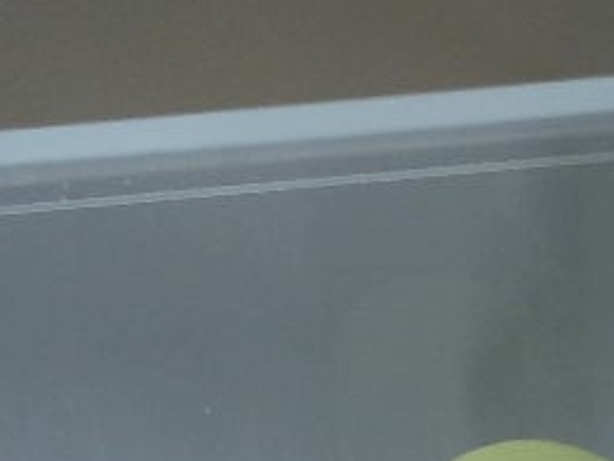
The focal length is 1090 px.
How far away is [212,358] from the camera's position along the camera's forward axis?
0.808 ft

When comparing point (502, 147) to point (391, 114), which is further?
point (502, 147)

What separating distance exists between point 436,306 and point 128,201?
73 millimetres

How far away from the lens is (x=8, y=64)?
0.24 meters

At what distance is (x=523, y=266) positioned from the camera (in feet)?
0.81

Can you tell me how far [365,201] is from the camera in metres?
0.24

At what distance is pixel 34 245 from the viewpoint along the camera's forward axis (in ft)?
0.80

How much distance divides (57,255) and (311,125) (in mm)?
113

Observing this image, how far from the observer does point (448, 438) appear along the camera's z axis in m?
0.25

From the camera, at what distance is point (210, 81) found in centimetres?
24.1

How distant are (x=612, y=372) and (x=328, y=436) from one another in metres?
0.07

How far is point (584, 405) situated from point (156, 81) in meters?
0.12

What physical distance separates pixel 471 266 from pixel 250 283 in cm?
5.0

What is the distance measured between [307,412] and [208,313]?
0.103 feet

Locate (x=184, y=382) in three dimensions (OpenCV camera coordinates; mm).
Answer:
(-27, 34, 247)

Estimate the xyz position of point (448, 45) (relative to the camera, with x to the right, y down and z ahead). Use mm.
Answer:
(31, -41, 241)

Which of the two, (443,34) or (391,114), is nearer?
(391,114)

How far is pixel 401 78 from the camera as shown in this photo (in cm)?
24.2

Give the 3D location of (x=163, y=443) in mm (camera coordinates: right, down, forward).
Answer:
(-32, 48, 248)

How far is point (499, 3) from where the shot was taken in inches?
9.47
